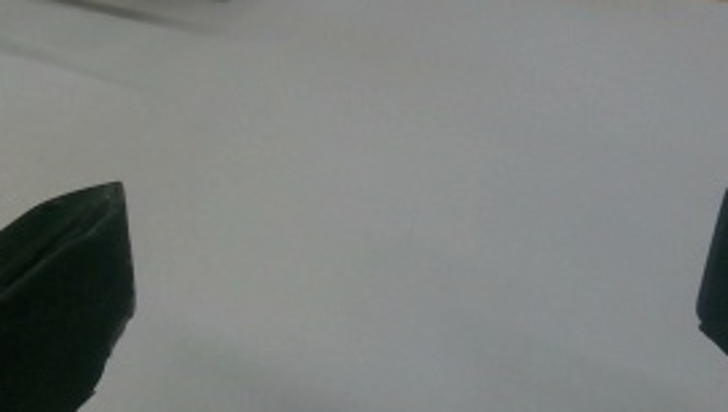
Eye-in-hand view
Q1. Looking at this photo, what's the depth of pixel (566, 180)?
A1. about 24.4 cm

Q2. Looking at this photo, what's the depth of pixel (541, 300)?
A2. about 20.0 cm

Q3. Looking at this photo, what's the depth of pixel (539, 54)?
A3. about 32.1 cm

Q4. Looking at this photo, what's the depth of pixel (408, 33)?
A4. about 34.6 cm

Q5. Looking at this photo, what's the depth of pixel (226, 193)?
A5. about 24.6 cm

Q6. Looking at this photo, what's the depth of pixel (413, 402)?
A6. about 17.5 cm

